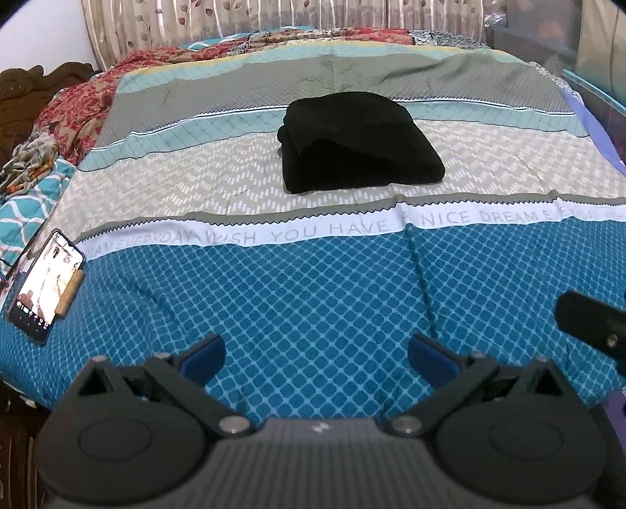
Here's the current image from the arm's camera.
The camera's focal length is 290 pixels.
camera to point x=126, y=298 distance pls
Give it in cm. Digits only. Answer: 25.9
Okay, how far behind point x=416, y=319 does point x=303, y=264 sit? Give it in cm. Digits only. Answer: 5.4
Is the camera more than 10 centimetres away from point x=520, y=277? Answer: Yep
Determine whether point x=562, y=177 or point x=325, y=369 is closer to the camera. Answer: point x=325, y=369
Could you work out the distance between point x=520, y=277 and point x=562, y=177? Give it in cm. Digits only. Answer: 27.3
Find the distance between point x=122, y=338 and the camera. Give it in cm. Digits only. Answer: 23.3
